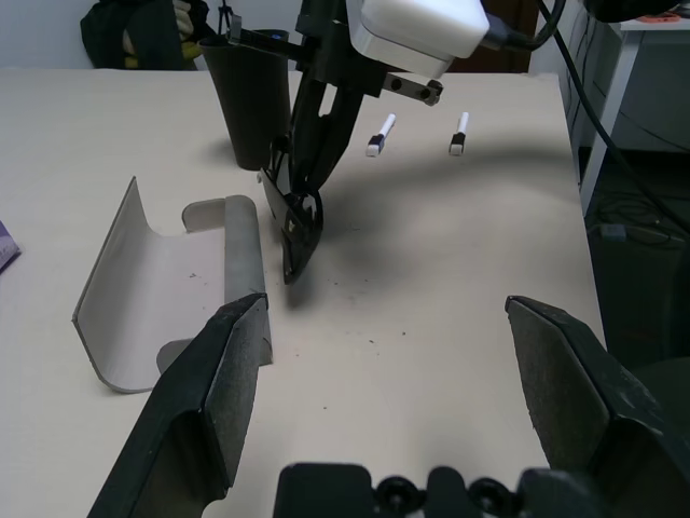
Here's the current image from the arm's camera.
- Does point <460, 500> sit beyond the 1 inch mark from the camera? Answer yes or no.
- Yes
- What depth does the camera see point <370, 439> at in inches? A rough figure will do.
- About 7 inches
- Please give distance of the sunglasses at <299, 221> from point <59, 237>. (Unit: inches) A rough figure will do.
- About 9 inches
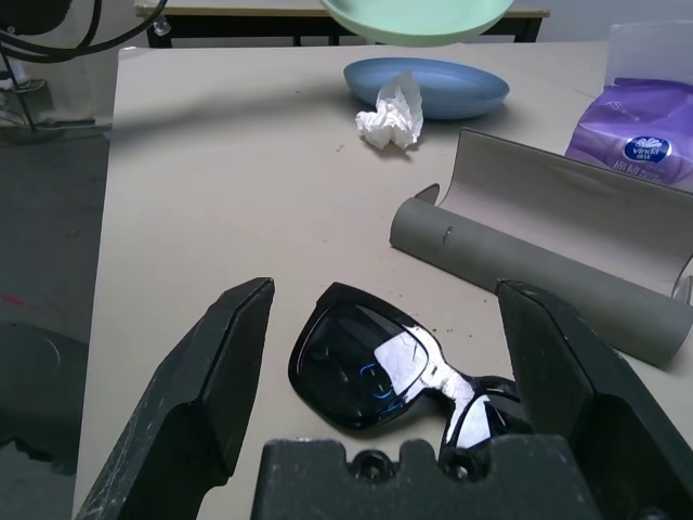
- Does point <243, 92> sit beyond the 8 inches mark from the camera? Answer yes or no.
- Yes
- What depth does the camera see point <614, 401> at in inches? A rough figure will do.
- About 3 inches
- Please give distance of point <616, 303> from point <391, 37>. (Unit: inches) A rough figure will do.
- About 10 inches
